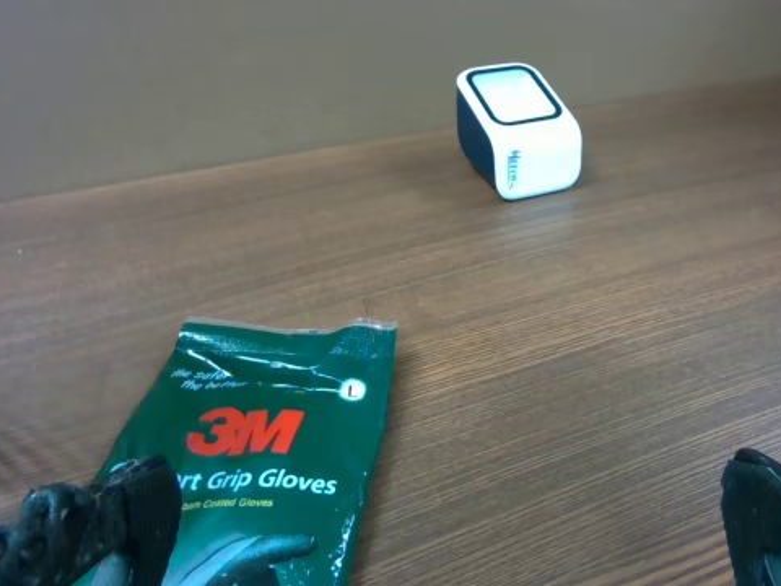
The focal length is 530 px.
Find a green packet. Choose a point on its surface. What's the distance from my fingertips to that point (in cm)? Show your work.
Where the fingertips would meet: pixel (449, 481), depth ≈ 9.5 cm
Green packet: pixel (262, 409), depth ≈ 28.0 cm
Ahead = object depth − fingertip depth = 28.0 − 9.5 = 18.5 cm
Right of the fingertips ≈ -10.1 cm
Down from the fingertips ≈ 2.7 cm
Distance = √(ahead² + right² + down²) = √(18.5² + (-10.1)² + 2.7²) = 21.2 cm
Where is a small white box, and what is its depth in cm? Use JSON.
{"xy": [514, 121], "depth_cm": 46.7}
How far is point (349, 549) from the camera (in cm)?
22.5
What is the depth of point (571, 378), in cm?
31.5
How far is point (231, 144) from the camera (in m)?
0.553
